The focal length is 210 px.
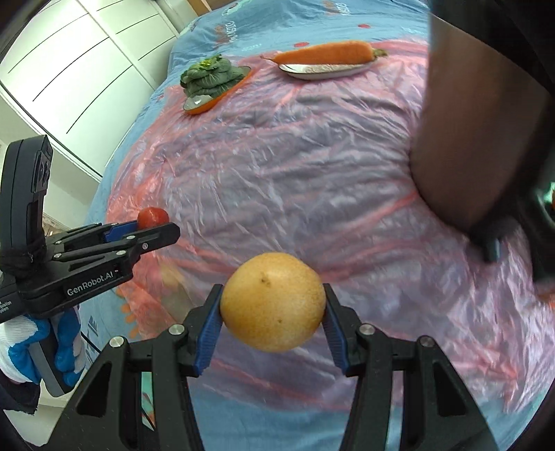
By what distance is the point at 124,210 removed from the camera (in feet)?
0.965

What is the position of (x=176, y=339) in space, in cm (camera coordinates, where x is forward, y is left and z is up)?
(6.9, 3.7, -4.1)

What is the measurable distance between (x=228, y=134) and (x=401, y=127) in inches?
9.16

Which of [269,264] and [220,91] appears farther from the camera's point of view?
[220,91]

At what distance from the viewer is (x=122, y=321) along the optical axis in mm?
234

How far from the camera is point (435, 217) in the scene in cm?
14.8

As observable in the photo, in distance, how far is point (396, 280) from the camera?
0.136m

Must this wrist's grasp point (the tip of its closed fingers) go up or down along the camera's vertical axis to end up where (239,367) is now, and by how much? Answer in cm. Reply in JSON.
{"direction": "down", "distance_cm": 7.9}

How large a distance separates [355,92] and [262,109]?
138 mm

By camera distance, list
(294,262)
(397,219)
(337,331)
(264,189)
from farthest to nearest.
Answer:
(264,189), (397,219), (294,262), (337,331)

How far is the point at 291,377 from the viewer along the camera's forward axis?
13.9 centimetres

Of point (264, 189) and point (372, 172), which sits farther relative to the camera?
point (264, 189)

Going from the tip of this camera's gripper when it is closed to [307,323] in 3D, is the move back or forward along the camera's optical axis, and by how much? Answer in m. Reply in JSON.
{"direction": "back", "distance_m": 0.038}

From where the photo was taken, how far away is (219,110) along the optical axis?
0.316 meters

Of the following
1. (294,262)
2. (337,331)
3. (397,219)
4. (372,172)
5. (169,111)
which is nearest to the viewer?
(337,331)

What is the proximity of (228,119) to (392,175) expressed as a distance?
257mm

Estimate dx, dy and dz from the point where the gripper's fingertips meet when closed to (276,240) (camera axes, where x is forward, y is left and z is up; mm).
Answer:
(63, -4, 29)

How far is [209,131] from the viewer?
1.013 feet

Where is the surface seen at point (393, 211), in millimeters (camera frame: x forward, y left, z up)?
(161, -105, 18)

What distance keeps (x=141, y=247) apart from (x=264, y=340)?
111 millimetres

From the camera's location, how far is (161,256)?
0.241 meters

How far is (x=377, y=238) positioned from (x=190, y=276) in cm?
18.5

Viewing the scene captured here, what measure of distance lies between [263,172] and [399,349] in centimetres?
20.7

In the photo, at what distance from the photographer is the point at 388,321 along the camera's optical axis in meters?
0.127

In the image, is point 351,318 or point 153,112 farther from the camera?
point 153,112

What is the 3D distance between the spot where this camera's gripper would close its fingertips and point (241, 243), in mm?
85

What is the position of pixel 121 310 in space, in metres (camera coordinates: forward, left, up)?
(0.240, 0.218, -0.114)
